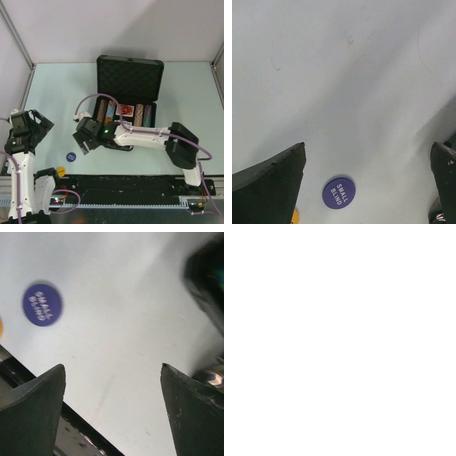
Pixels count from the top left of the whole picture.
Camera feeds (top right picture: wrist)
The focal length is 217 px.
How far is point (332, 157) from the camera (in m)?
0.292
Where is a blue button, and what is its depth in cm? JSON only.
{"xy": [339, 192], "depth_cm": 30.5}
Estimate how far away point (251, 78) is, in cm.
23.6
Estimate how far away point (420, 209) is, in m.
0.377
